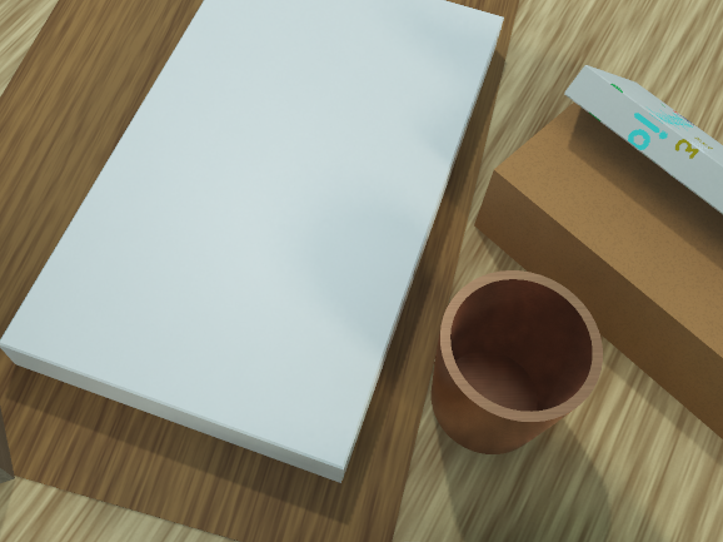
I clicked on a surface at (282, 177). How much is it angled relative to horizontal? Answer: about 0 degrees
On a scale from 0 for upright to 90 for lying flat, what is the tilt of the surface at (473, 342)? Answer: about 5 degrees
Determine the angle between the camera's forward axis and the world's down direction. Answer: about 28 degrees
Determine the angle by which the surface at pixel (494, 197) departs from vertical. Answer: about 0 degrees
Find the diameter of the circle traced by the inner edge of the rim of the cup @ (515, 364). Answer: about 5 centimetres
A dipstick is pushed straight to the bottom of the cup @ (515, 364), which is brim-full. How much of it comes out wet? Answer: about 5 centimetres
